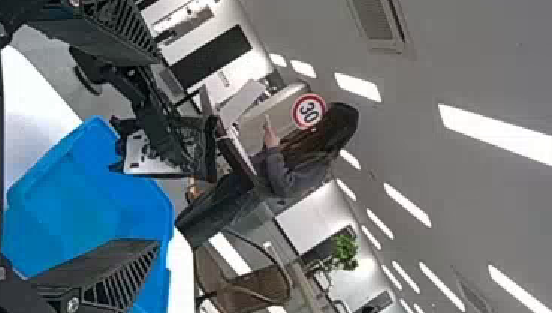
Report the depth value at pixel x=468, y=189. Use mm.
3554 millimetres.
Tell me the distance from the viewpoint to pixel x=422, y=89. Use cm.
324.1 centimetres.
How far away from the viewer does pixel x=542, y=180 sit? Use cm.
248.0 centimetres.
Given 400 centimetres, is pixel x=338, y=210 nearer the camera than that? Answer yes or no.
No.
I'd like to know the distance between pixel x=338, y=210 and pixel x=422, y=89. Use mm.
7271 millimetres.
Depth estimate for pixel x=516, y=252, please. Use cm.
340.3 centimetres.
